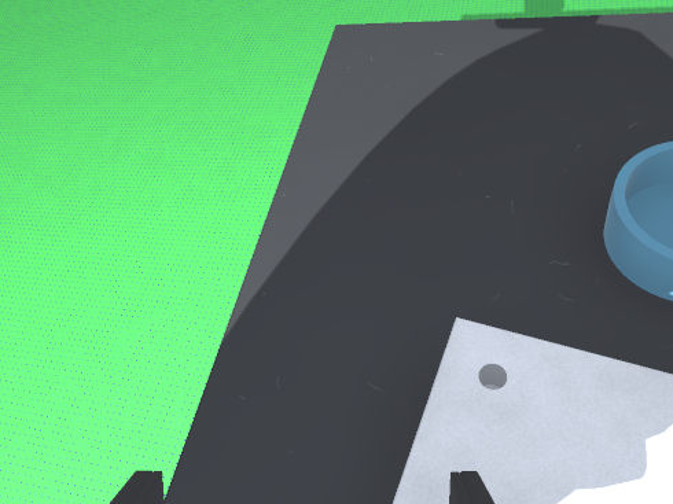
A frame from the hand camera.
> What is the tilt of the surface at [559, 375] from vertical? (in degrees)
90°
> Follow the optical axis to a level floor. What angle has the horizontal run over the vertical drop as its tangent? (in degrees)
38°
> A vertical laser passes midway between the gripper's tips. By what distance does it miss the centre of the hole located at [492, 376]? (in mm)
65 mm
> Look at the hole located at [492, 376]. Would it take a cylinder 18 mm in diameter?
no
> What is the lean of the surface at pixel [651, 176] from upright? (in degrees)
2°
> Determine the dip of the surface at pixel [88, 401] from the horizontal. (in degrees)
0°
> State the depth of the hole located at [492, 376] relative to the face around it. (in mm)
17 mm
